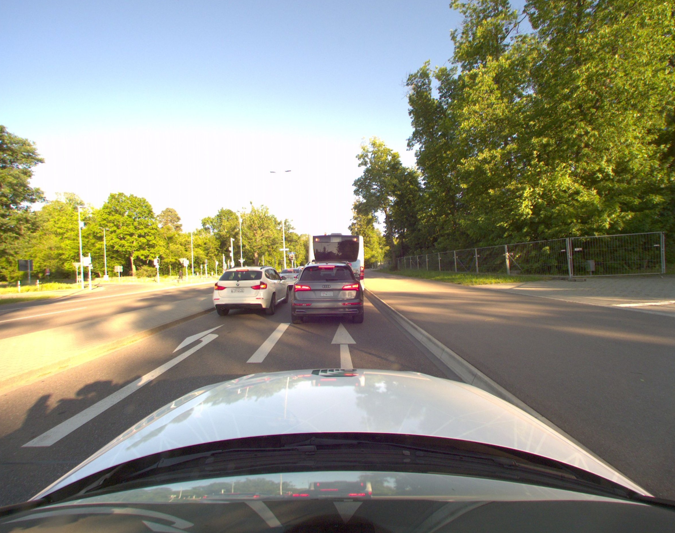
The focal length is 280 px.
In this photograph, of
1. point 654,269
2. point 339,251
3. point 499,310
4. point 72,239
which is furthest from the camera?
point 72,239

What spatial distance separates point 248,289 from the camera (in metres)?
7.98

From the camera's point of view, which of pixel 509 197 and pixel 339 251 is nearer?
pixel 339 251

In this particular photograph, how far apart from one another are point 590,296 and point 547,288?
7.86 feet

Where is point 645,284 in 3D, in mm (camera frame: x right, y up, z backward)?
(10865, -642, -10052)

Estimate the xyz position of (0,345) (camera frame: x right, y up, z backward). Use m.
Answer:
(-6.22, -1.45, -4.97)

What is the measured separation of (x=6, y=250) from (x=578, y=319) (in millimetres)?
40903

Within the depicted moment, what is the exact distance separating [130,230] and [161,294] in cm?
6104

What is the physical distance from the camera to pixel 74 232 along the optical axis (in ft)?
221

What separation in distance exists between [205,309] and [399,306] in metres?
6.47

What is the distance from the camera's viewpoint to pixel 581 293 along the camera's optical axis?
930 cm

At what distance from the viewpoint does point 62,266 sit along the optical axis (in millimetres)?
68059

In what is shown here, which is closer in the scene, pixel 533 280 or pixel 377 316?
pixel 377 316

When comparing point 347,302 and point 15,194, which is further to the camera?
point 15,194

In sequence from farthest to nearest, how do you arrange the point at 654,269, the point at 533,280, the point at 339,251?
the point at 654,269 → the point at 533,280 → the point at 339,251

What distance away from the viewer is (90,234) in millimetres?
65112

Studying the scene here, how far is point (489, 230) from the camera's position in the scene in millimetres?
21014

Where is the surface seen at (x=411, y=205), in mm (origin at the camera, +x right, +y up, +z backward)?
(10477, 8421, -39137)

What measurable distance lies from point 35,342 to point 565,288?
15288 millimetres

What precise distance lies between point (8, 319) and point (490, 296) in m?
16.3

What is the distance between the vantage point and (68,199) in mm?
66828

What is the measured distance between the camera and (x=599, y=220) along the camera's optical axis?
1370 centimetres

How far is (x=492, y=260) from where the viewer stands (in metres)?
21.0
